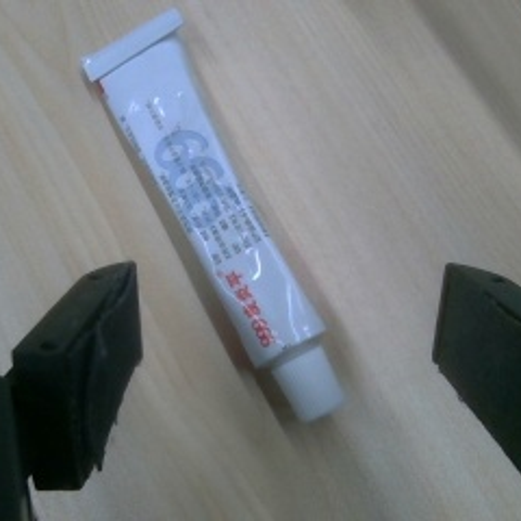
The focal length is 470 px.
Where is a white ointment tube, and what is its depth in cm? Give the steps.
Position in the image: (142, 72)
Endpoints: (128, 34), (319, 416)
Apparent size = √((319 − 128)² + (416 − 34)²) = 427 px
Physical size ≈ 12.5 cm
Depth = focal length × physical size ÷ apparent size = 470 × 12.5 ÷ 427 = 13.8 cm
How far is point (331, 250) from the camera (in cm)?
14.4
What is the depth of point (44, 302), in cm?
13.5
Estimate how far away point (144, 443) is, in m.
0.13
